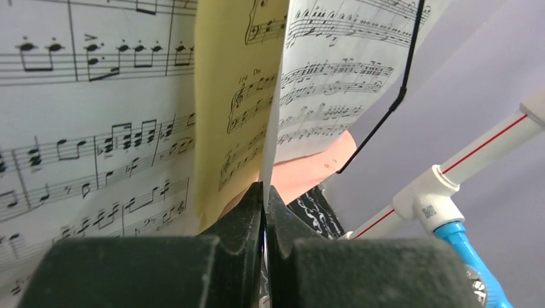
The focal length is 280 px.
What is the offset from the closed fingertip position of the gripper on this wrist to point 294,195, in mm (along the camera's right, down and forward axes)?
(23, 12, 66)

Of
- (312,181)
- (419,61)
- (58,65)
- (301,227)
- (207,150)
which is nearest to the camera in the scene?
(58,65)

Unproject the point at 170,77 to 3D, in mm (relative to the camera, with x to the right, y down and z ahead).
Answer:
(-29, -24, 84)

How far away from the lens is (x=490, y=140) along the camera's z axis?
9.88 inches

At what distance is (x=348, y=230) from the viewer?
2.957 feet

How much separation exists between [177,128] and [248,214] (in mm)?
40

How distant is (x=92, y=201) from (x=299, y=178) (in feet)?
0.529

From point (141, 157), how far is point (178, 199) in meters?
0.041

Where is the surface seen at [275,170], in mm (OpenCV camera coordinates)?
(6, 11, 224)

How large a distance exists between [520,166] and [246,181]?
0.661 m

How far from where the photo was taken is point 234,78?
4.05 inches

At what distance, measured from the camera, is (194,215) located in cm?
14.9

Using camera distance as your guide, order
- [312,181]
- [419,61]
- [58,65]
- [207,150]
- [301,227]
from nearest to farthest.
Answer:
[58,65], [301,227], [207,150], [312,181], [419,61]

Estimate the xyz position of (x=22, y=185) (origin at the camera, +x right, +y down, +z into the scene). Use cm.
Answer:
(-6.5, 0.8, 7.3)

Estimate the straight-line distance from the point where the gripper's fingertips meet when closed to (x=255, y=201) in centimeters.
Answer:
3.5

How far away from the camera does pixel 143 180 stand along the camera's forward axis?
4.22 inches

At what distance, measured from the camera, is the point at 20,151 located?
6.7 centimetres

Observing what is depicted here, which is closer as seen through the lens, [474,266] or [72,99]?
[72,99]

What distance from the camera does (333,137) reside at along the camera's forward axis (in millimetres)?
259

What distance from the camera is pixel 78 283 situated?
1.19 inches

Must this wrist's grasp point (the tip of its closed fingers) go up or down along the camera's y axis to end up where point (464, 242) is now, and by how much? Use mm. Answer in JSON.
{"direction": "down", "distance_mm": 64}

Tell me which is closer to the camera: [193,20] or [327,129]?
[193,20]

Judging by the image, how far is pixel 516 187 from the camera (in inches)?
22.28

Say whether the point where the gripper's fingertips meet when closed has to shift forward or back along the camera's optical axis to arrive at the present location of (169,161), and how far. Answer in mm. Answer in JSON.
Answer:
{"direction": "back", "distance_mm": 39}

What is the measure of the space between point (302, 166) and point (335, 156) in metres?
0.047

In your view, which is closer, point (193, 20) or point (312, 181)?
point (193, 20)

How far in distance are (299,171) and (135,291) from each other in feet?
0.691
